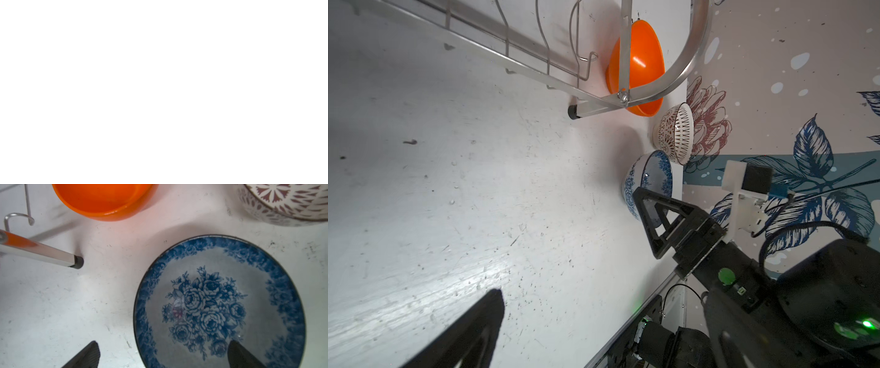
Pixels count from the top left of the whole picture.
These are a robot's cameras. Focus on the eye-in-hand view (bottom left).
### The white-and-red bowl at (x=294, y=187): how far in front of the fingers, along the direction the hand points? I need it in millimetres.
98

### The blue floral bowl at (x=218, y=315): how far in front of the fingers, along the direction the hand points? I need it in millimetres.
44

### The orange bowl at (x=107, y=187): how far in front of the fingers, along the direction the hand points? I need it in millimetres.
124

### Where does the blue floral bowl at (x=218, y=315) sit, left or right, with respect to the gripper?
right

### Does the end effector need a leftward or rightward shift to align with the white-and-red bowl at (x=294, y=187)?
right

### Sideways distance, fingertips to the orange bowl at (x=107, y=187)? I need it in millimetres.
left: 66

